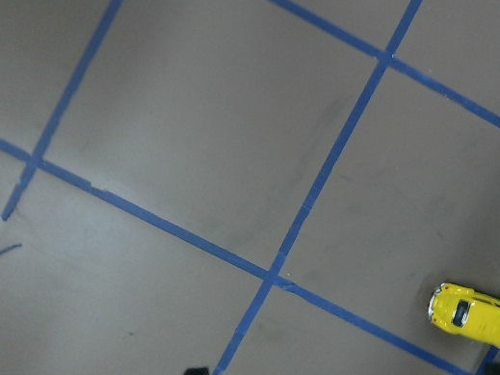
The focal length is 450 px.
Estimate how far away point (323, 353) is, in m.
0.447
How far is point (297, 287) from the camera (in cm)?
44.0
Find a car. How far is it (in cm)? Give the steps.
Pixel: (463, 311)
Endpoints: (474, 339), (489, 295)
Span in pixels = √((489 − 474)² + (339 − 295)²) = 46 px
True span ≈ 4.4 cm
Depth = focal length × true span ÷ span in pixels = 450 × 4.4 ÷ 46 = 43.0 cm
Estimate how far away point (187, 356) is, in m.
0.439
